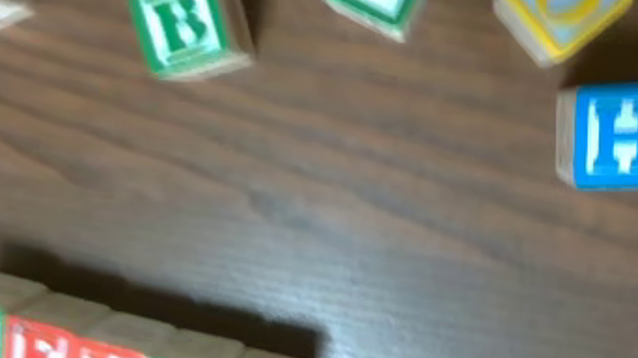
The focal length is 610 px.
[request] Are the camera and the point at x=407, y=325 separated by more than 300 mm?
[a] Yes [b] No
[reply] [b] No
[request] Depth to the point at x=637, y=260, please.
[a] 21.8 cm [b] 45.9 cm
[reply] [a] 21.8 cm
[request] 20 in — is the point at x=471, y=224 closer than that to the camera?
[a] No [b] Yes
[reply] [b] Yes
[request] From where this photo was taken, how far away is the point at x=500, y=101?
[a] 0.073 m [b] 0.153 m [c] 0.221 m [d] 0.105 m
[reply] [c] 0.221 m
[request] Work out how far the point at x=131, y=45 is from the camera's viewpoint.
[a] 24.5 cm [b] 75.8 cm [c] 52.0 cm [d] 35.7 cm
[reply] [a] 24.5 cm
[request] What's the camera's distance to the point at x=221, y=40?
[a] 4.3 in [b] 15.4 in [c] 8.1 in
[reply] [c] 8.1 in
